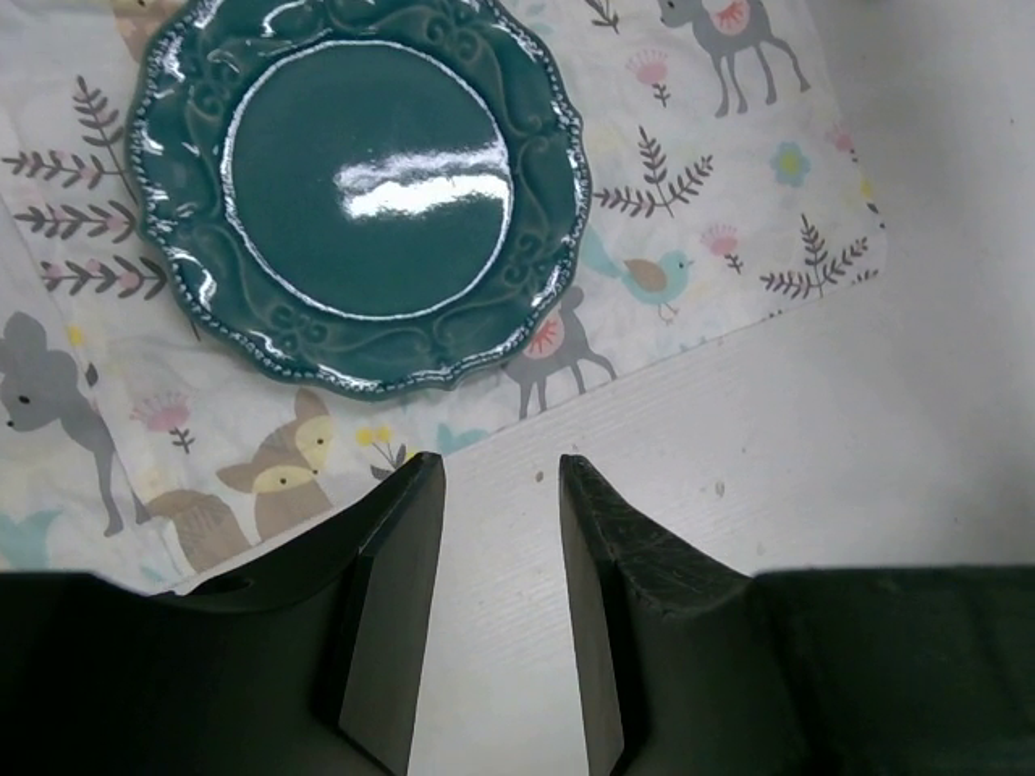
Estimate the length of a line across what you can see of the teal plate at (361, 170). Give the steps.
True span ≈ 19.6 cm
Opposite edges: (143, 199), (587, 199)
Apparent span = 587 - 143 = 444 px
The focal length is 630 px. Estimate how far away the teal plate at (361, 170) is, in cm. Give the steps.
Depth = focal length · true span / apparent span = 630 · 19.6 / 444 = 27.8 cm
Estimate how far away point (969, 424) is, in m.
0.41
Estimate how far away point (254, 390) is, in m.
0.29
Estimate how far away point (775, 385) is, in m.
0.37
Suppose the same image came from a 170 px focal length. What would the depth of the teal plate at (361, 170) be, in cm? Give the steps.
Depth = focal length · true span / apparent span = 170 · 19.6 / 444 = 7.5 cm
